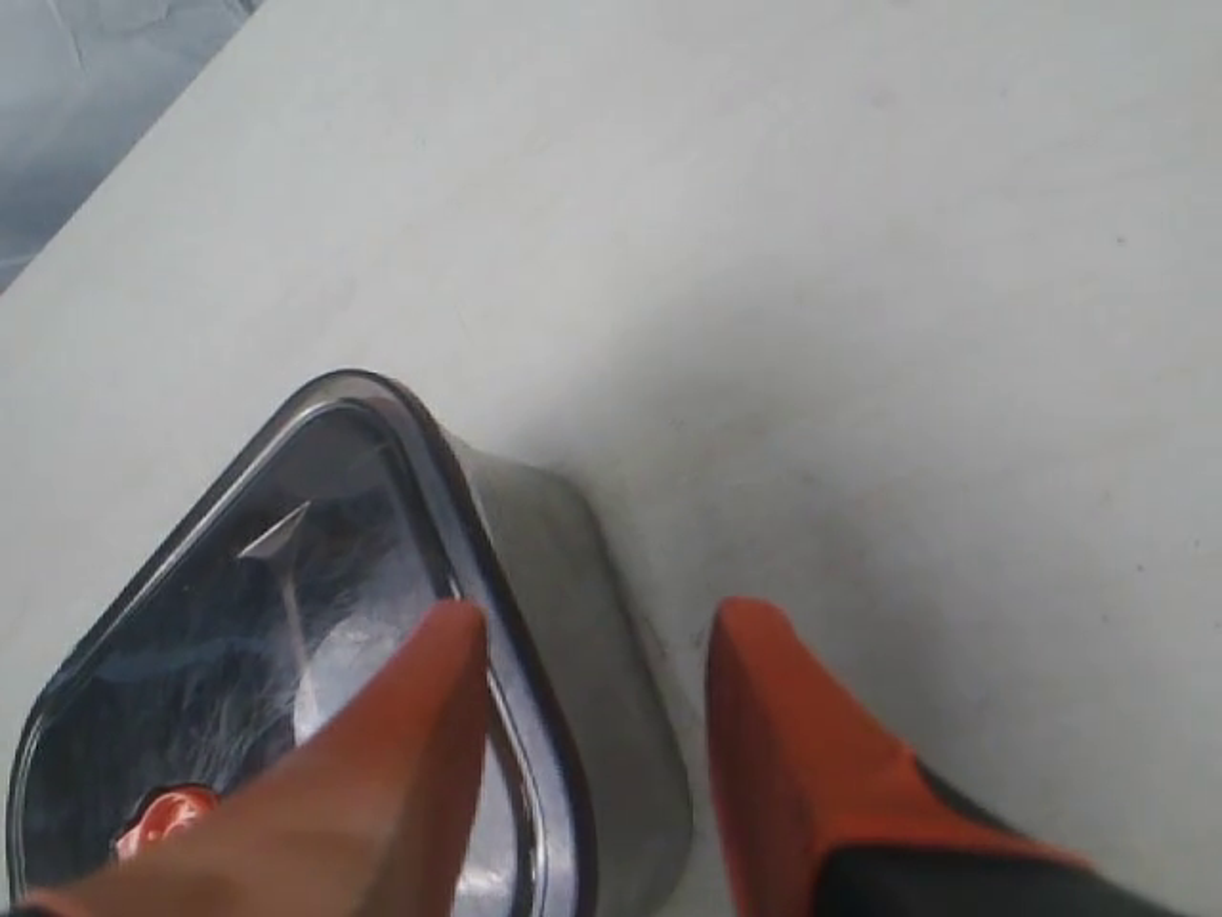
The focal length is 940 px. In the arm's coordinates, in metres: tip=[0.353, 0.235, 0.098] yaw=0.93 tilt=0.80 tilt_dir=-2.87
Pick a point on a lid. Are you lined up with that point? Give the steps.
Lid: at (205, 640)
Spot straight below the gripper: (928, 609)
Error right in the picture ~ -0.137 m
Error up in the picture ~ -0.011 m
Picture right, in the arm's axes = (cos(yaw), sin(yaw)) = (cos(0.93), sin(0.93)) = (0.598, 0.802)
Picture up, in the arm's axes = (-sin(yaw), cos(yaw)) = (-0.802, 0.598)
Move = error right * picture right + error up * picture up = -0.137 * (0.598, 0.802) + (-0.011) * (-0.802, 0.598) = (-0.073, -0.116) m
Goal = tip + move = (0.353, 0.235) + (-0.073, -0.116) = (0.280, 0.119) m
Distance to move = sqrt((-0.073)**2 + (-0.116)**2) = 0.137 m
Lined up (within 0.02 m)? 0.137 >= 0.02, so no
